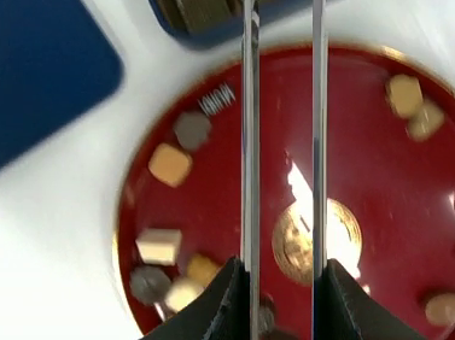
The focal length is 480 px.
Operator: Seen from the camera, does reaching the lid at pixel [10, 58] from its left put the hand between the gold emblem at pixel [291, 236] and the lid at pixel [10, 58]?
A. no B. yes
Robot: A. no
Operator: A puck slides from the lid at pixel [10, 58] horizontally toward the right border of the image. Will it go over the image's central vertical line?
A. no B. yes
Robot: B. yes
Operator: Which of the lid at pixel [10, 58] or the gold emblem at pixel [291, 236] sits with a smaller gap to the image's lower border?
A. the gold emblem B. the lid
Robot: A. the gold emblem
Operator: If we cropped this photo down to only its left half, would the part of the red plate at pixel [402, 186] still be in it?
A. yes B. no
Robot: B. no
